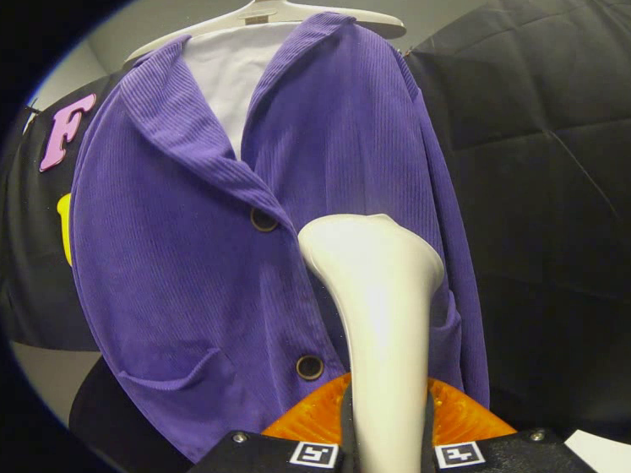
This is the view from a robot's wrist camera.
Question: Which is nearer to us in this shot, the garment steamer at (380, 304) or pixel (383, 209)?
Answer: The garment steamer at (380, 304).

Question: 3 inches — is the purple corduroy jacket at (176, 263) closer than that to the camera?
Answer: No.

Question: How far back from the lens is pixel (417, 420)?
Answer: Approx. 8.4 centimeters.

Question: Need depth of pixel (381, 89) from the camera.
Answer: Approx. 21.7 centimeters.

